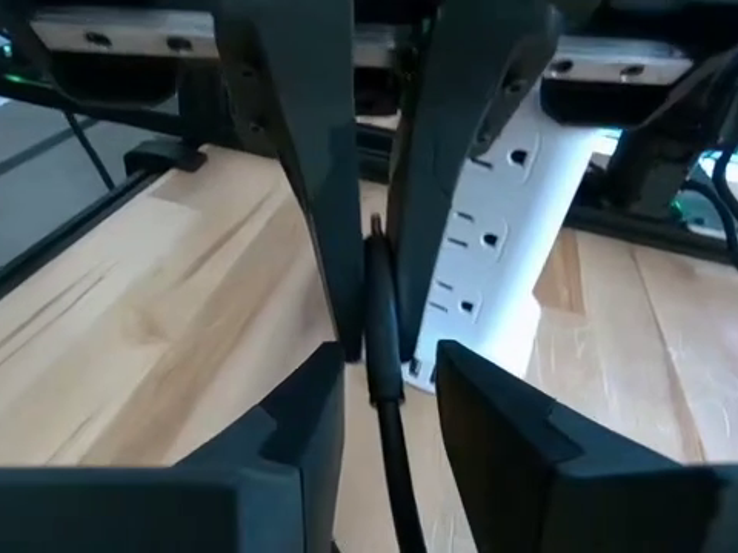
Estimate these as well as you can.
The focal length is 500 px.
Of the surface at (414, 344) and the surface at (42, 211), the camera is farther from the surface at (42, 211).
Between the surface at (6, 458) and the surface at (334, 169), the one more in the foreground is the surface at (334, 169).
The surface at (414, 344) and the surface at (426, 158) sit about four centimetres from each other.
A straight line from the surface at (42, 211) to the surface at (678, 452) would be one hundred seventy-four centimetres long.
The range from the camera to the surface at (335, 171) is eleven centimetres.
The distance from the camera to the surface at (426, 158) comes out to eleven centimetres.
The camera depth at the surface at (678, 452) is twenty-four centimetres.
